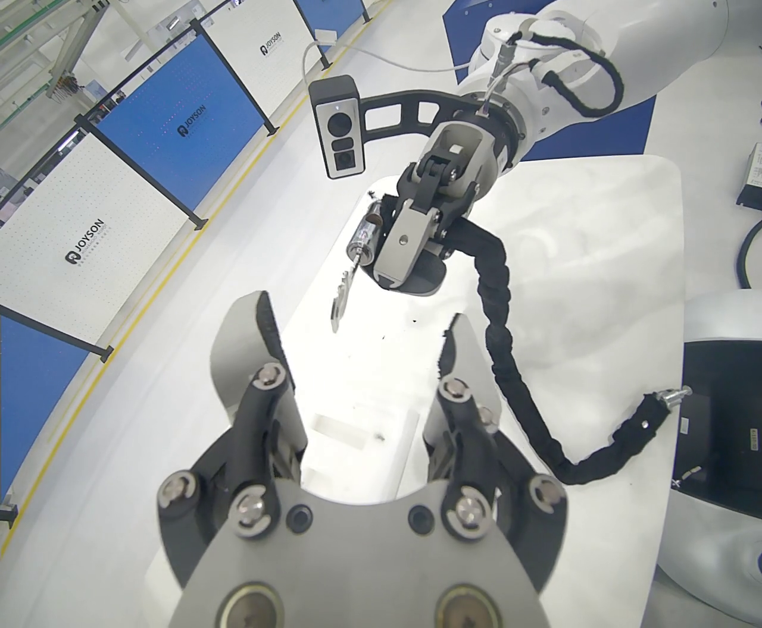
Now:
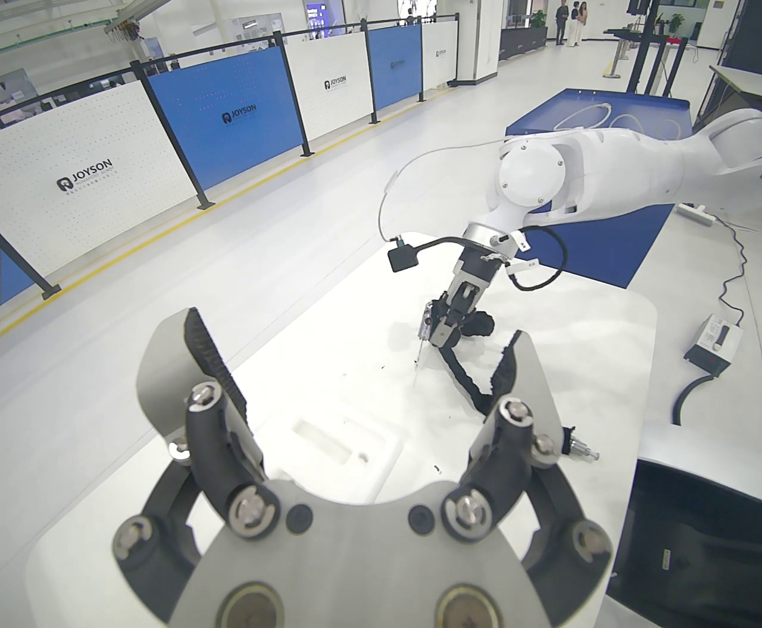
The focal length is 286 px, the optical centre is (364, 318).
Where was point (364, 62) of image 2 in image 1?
[292, 7]
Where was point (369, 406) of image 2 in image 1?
[380, 381]
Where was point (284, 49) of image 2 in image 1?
[207, 33]
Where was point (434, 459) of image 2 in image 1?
hidden
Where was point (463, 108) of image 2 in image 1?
[415, 8]
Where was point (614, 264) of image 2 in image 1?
[623, 127]
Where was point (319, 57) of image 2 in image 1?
[247, 24]
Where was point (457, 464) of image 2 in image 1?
hidden
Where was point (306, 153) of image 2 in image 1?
[271, 131]
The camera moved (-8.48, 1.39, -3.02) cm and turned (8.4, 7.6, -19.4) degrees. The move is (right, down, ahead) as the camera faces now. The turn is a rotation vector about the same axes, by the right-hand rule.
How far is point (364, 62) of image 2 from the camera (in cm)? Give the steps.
In image 1: (292, 7)
Lens distortion: too large to triangulate
Depth ≈ 342.0 cm
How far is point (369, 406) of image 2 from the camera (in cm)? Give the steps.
In image 1: (380, 381)
Lens distortion: small
Without the rotation = (380, 381) rotated by (-8.4, -7.6, 19.4) degrees = (312, 422)
Shift in x = 312 - 369 = -57 px
Pixels from centre = 312 - 364 = -52 px
Depth = (focal length × move right - pixels from centre × move ahead) / shift = (286 × (-8.48) - (-52) × (-3.02)) / (-57) = (-2425.28 - 157.04) / (-57) = -2582.32 / (-57) = 45.3 cm
